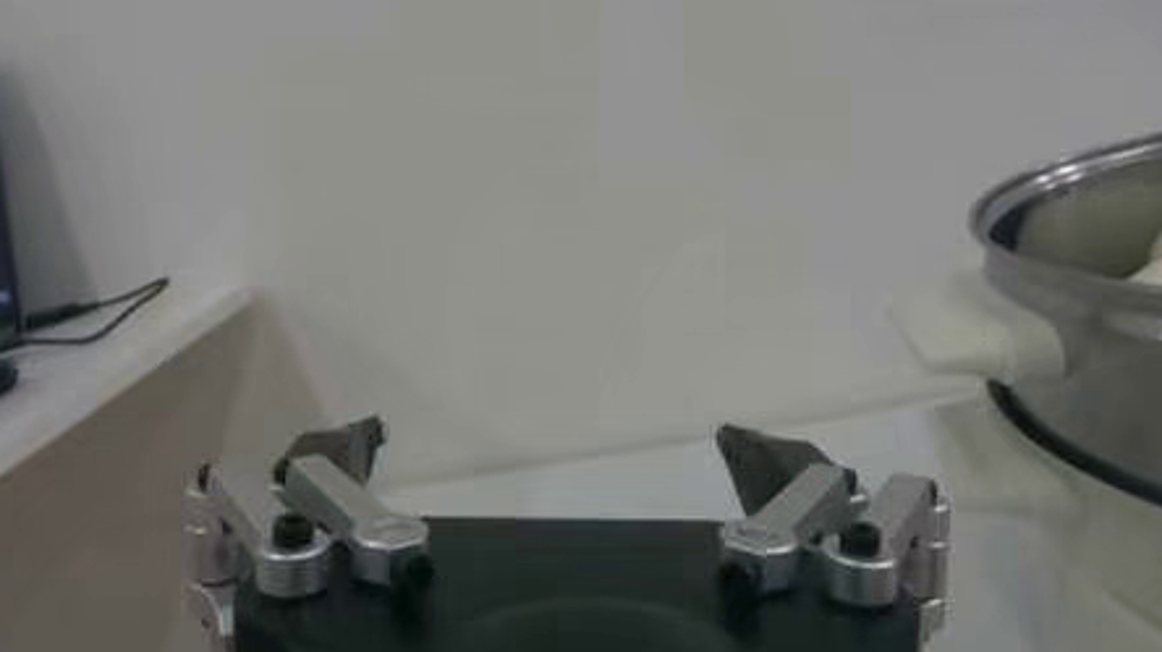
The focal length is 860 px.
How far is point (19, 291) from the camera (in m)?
0.713
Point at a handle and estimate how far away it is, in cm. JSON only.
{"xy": [972, 331], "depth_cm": 32.5}
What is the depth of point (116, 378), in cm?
54.4
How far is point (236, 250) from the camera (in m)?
0.737
